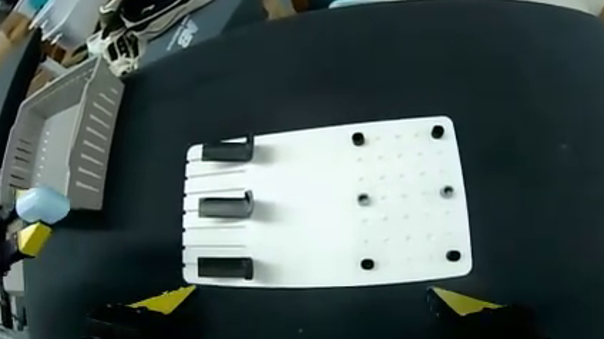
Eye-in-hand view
Query: Verify: width of the board > 10cm? Return a boolean.
Result: True
Query: Pick the farther one: the board or the basket.
Result: The basket
Query: Could you work out the distance between the basket at column 60, row 130 and the board at column 395, row 237, in cm?
Result: 63.9cm
